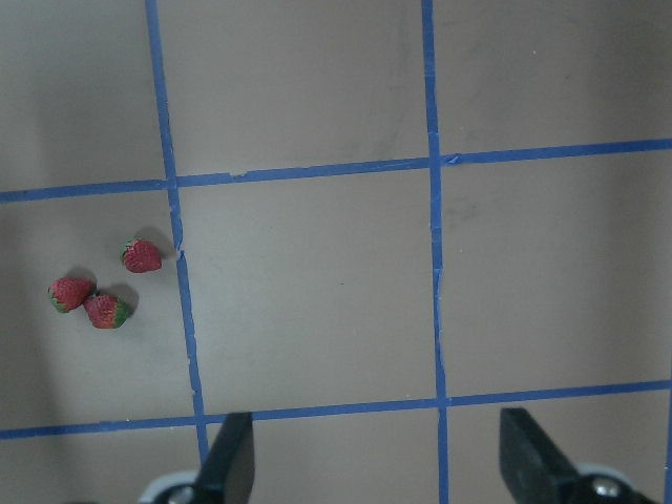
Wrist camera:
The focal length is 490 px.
Operator: What lateral offset separates the red strawberry near (68, 293) from the gripper's fingertips?
A: right by 25.8 cm B: left by 25.8 cm
Robot: B
Operator: depth from camera for the red strawberry near (68, 293)
A: 44.1 cm B: 76.4 cm
Robot: A
